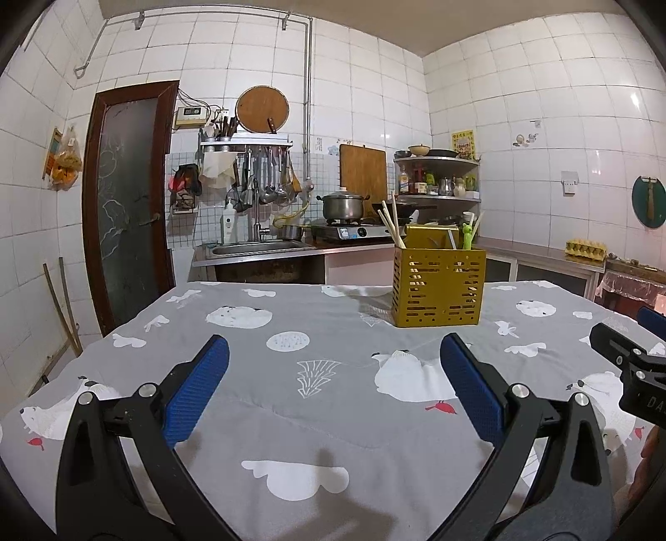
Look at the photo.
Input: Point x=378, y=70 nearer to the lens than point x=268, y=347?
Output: Nope.
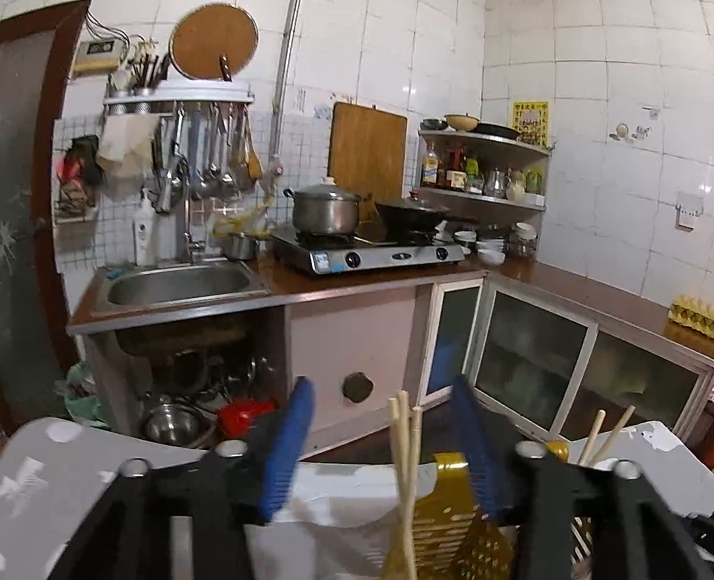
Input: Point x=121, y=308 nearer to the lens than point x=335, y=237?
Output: Yep.
